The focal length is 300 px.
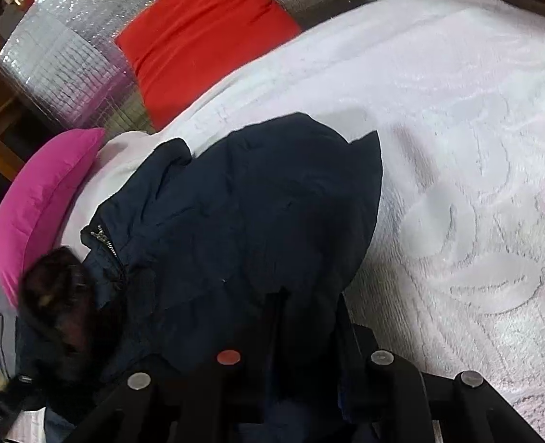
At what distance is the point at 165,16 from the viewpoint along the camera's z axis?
56.5 cm

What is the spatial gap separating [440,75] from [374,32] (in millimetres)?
160

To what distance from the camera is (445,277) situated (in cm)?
13.1

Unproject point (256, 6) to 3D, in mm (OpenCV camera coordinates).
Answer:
(-47, -462, 512)

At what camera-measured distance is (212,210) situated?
0.22 m

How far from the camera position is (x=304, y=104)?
285 mm

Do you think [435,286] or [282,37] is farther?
[282,37]

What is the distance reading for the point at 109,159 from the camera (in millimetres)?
516

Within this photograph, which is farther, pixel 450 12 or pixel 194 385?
pixel 450 12

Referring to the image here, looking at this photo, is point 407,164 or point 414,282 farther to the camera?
point 407,164

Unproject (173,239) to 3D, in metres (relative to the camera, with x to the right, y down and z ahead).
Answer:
(-0.080, 0.014, 0.230)

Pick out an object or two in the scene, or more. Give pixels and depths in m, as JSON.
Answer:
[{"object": "bedspread", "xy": [512, 197], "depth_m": 0.123}, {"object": "jacket", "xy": [247, 221], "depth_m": 0.178}]

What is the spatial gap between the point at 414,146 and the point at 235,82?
14.31 inches

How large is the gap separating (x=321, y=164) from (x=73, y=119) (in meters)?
0.98

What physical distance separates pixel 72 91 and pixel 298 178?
94.6 centimetres

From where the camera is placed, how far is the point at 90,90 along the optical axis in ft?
2.42

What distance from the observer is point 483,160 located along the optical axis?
0.14m

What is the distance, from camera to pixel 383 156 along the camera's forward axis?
0.628 feet
